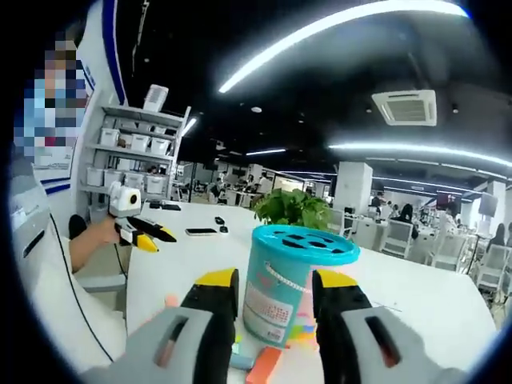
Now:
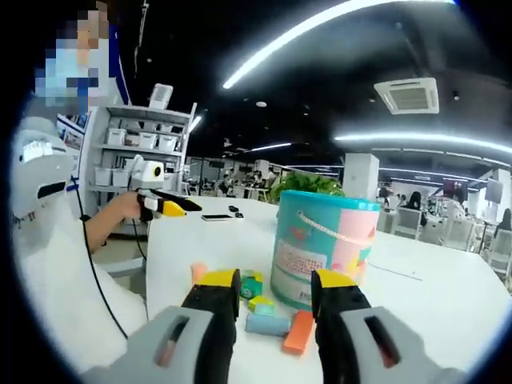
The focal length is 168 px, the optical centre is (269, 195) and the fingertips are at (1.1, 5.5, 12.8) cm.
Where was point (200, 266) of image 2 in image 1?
[173, 299]
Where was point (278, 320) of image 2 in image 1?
[242, 358]
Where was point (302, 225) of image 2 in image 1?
[268, 275]
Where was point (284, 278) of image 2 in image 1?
[253, 316]
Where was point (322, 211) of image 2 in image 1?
[290, 265]
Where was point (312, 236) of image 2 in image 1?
[279, 287]
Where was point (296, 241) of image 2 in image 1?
[263, 288]
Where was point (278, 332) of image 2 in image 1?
[242, 367]
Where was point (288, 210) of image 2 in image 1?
[257, 258]
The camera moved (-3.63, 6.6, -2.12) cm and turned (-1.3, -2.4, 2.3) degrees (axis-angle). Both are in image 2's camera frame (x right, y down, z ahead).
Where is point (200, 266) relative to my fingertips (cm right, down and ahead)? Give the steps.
In image 1: (173, 299)
Lens distortion: too large to triangulate
Estimated depth ≈ 25.0 cm
Right of the camera ≈ -11.6 cm
Down from the camera ≈ 12.0 cm
From the fingertips = (right, down, depth) - fingertips = (-11.6, 12.0, 25.0) - (1.1, 5.5, 12.8) = (-12.7, 6.5, 12.2) cm
Between the fingers? no
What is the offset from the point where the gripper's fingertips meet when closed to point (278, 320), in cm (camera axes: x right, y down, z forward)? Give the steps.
In image 1: (242, 358)
Lens distortion: too large to triangulate
Estimated depth ≈ 18.3 cm
Right of the camera ≈ 1.2 cm
Down from the camera ≈ 17.1 cm
From the fingertips = (right, down, depth) - fingertips = (1.2, 17.1, 18.3) - (1.1, 5.5, 12.8) = (0.1, 11.6, 5.5) cm
Between the fingers? no
